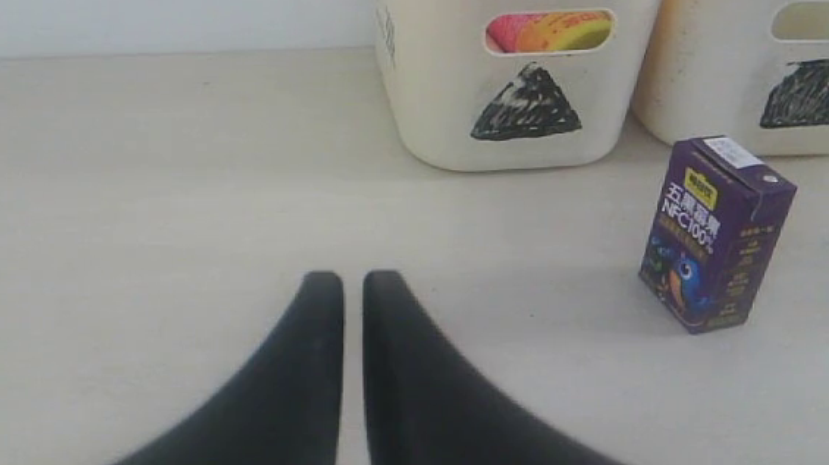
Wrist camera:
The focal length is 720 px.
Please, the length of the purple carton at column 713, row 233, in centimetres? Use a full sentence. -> In real life, the purple carton at column 713, row 233 is about 9.4 centimetres long.
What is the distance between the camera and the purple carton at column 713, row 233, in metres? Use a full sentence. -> In this image, the depth of the purple carton at column 713, row 233 is roughly 0.345 metres.
